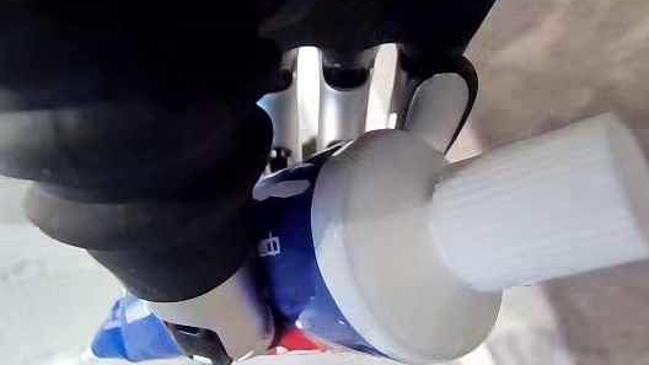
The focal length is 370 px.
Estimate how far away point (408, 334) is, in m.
0.074
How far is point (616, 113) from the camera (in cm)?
13.8
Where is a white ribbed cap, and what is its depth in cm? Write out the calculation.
Position in the image: (559, 203)
Edge pixels: (527, 140), (561, 276)
Span in pixels = √((561 − 527)² + (276 − 140)²) = 140 px
True span ≈ 2.6 cm
Depth = focal length × true span ÷ span in pixels = 370 × 2.6 ÷ 140 = 6.9 cm
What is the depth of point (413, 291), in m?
0.074
